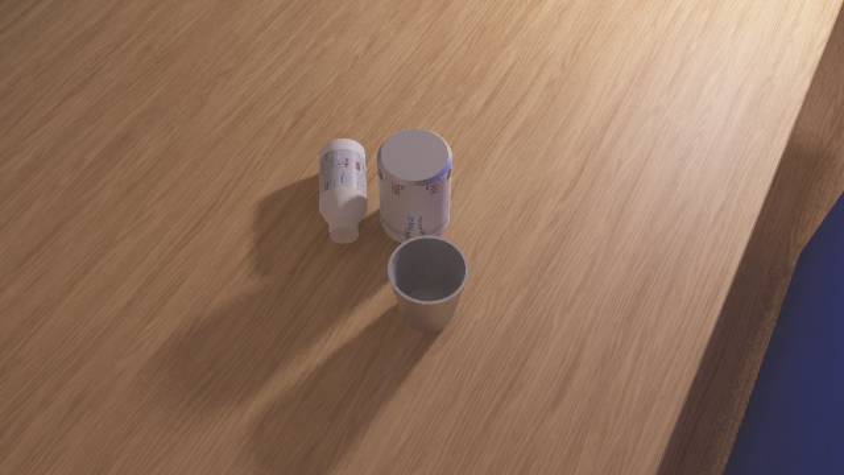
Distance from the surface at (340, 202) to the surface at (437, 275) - 13cm
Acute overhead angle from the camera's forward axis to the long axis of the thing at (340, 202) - 4 deg
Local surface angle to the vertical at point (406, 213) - 0 deg
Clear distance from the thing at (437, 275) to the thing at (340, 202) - 7cm
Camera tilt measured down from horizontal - 56 deg
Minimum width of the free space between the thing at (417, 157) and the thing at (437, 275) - 4cm
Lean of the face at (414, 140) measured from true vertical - 90 deg
